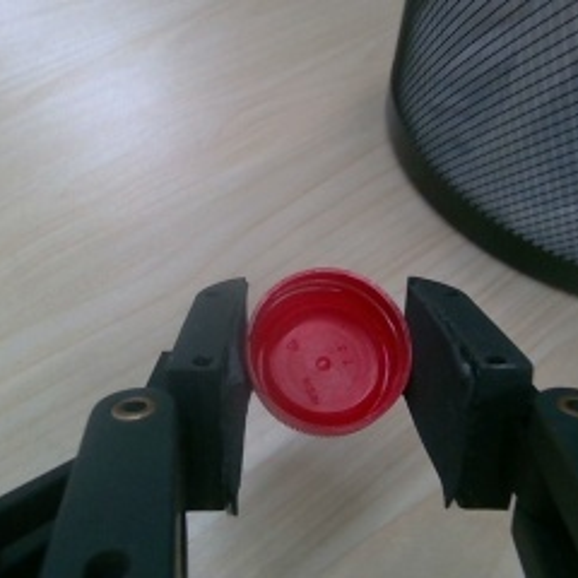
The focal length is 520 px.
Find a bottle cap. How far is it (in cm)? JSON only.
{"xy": [328, 352], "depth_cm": 9.8}
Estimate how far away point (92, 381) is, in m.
0.163
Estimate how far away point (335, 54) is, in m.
0.269
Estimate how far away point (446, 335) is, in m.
0.084
